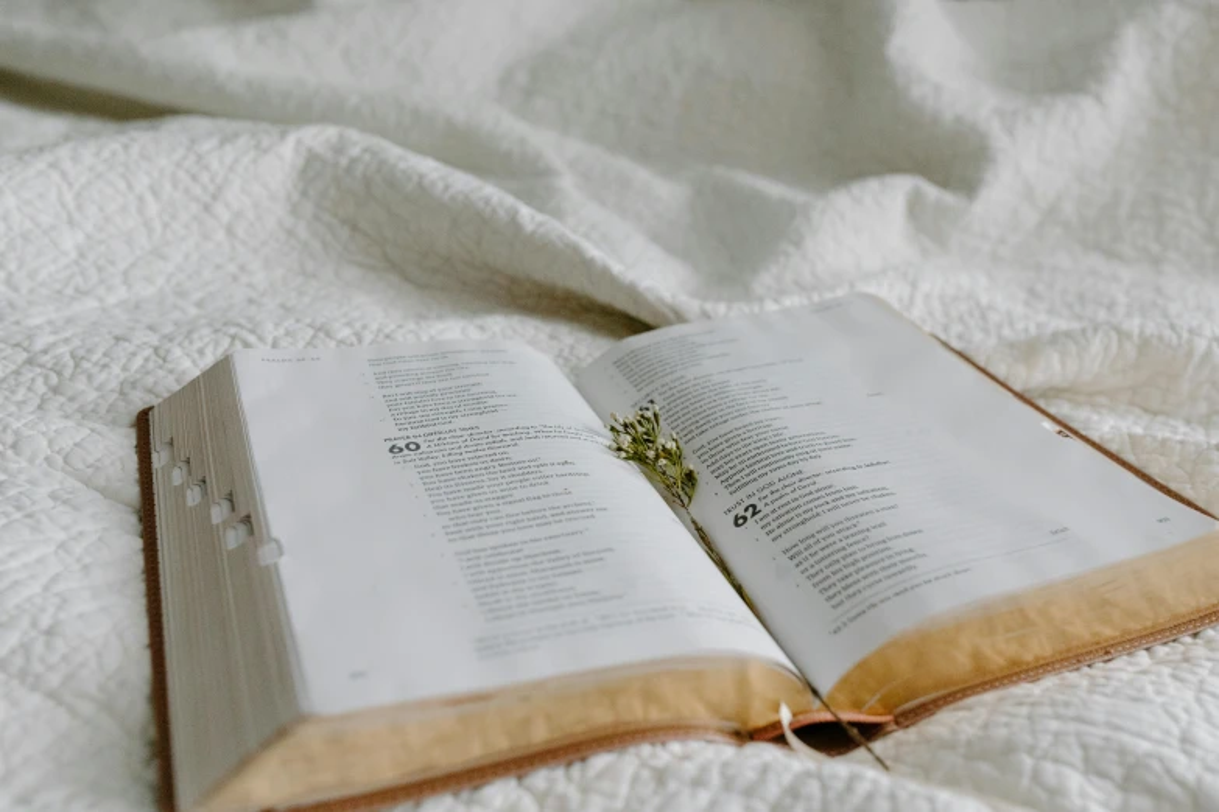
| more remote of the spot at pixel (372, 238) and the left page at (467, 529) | The spot at pixel (372, 238). |
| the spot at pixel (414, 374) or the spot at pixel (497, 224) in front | The spot at pixel (414, 374). |
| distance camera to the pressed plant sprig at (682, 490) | 61.7 cm. |
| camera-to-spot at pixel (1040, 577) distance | 55.7 cm. |
